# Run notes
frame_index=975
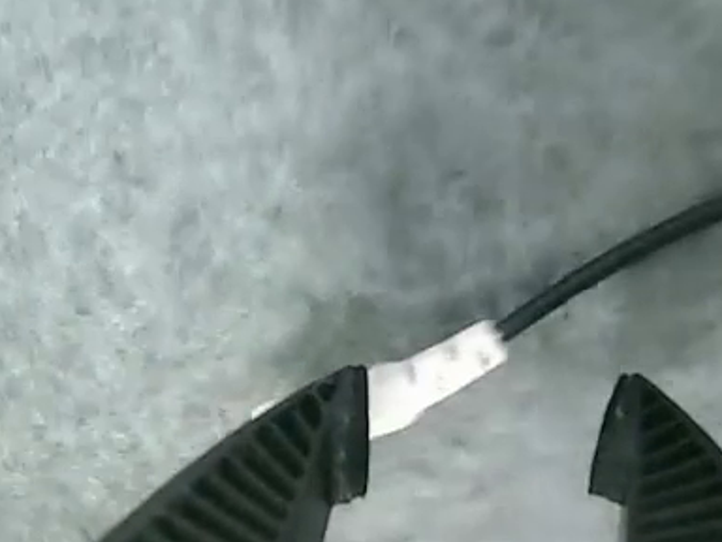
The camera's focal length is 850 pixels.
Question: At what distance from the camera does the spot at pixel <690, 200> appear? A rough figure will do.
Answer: about 130 millimetres

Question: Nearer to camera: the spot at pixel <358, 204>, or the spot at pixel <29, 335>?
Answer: the spot at pixel <358, 204>

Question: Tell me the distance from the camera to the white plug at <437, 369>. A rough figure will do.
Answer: about 146 millimetres

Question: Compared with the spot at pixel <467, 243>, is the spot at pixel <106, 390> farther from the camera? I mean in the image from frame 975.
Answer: yes

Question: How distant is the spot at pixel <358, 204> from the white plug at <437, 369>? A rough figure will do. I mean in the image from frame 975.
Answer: about 32 millimetres

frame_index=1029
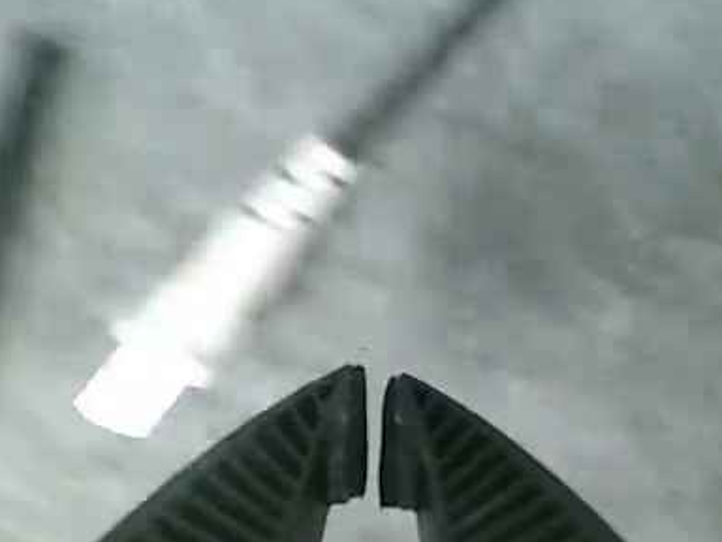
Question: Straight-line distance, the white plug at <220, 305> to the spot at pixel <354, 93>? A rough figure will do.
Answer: about 43 millimetres

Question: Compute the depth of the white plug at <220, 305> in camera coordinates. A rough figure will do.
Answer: about 147 millimetres

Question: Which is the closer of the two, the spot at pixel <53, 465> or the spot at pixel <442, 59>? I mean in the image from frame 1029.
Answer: the spot at pixel <442, 59>

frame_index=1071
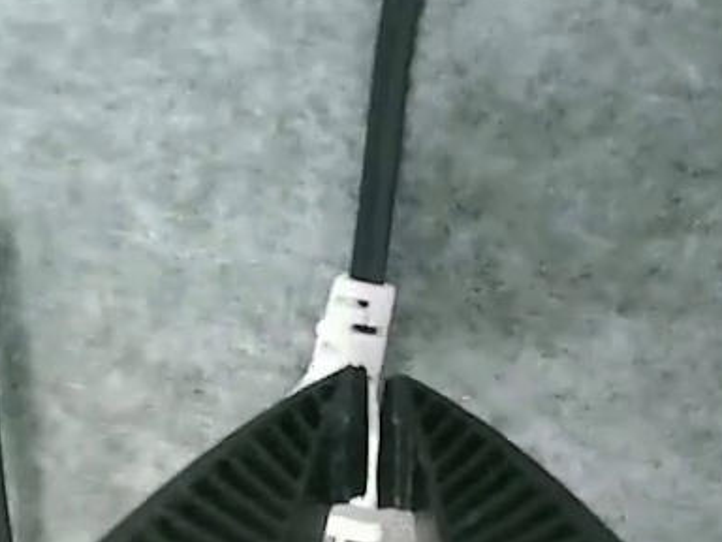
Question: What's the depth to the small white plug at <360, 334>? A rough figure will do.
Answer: about 142 millimetres

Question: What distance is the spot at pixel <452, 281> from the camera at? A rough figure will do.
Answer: about 140 millimetres

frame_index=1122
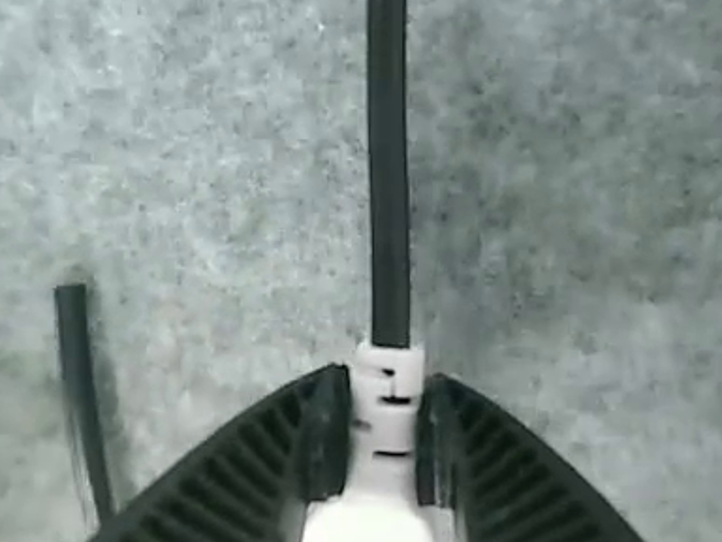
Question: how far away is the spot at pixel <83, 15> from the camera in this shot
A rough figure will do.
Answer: about 159 millimetres

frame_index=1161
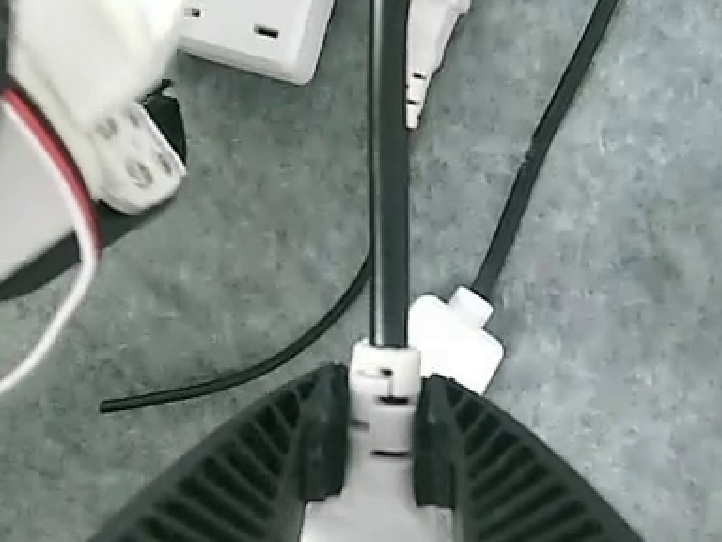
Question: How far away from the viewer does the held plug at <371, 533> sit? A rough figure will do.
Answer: about 127 millimetres

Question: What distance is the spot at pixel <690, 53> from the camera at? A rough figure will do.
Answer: about 236 millimetres

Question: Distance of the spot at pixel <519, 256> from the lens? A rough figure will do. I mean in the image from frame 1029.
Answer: about 142 millimetres

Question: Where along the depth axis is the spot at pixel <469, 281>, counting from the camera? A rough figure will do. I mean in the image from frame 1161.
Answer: about 249 millimetres

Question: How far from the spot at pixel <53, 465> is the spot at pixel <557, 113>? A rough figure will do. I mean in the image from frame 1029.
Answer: about 109 millimetres

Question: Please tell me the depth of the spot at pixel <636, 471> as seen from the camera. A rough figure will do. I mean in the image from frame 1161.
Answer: about 244 millimetres

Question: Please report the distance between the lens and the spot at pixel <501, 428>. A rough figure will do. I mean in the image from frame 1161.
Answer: about 111 millimetres

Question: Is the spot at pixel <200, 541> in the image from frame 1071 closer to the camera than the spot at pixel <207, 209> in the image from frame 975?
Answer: yes

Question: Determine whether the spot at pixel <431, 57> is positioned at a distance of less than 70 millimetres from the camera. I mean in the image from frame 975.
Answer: no

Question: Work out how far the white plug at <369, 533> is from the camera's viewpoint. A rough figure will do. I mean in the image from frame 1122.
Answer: about 127 millimetres

